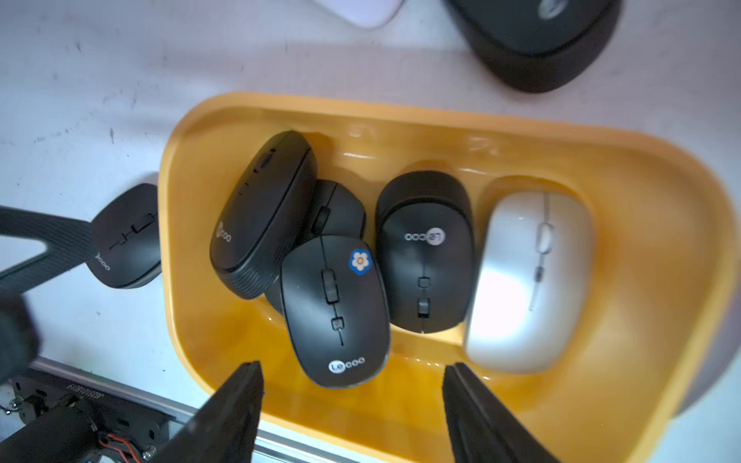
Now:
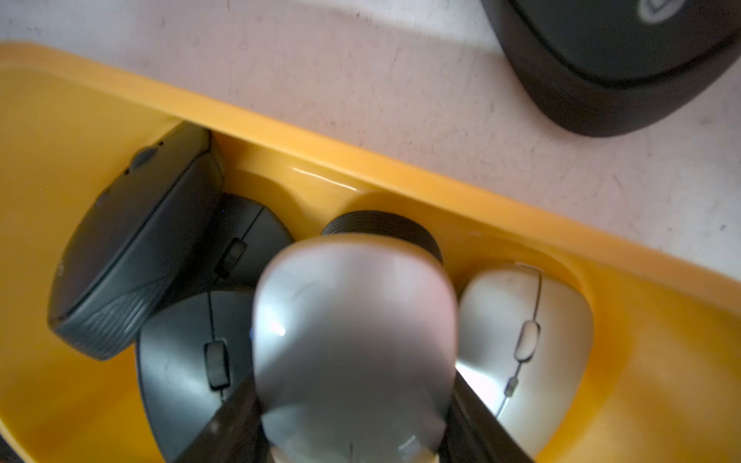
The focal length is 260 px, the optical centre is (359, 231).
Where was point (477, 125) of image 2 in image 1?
[462, 100]
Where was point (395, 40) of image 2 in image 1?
[399, 54]
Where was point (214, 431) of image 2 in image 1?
on the gripper
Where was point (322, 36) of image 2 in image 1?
[351, 59]
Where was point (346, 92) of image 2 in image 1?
[369, 92]
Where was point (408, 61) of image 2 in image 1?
[409, 66]
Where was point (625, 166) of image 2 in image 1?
[568, 111]
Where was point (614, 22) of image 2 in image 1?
[529, 21]
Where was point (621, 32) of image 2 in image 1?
[535, 25]
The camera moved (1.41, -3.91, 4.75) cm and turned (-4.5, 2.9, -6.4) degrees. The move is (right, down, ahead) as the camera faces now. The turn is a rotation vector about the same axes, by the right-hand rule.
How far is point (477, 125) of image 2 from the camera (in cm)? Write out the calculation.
In image 1: (462, 100)
Lens distortion: small, but non-square pixels can throw off triangulation
Depth ≈ 10.9 cm
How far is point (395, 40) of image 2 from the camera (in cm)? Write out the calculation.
In image 1: (399, 54)
Lens distortion: small, but non-square pixels can throw off triangulation
Depth ≈ 10.6 cm
